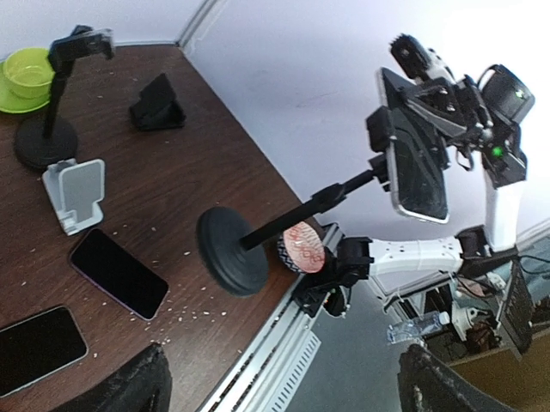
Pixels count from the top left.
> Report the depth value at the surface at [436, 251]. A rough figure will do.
511 mm
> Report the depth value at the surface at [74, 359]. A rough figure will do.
262 mm
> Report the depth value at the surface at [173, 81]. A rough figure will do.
630 mm
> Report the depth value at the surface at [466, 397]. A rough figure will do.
54 mm
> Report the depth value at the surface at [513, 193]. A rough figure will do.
355 mm
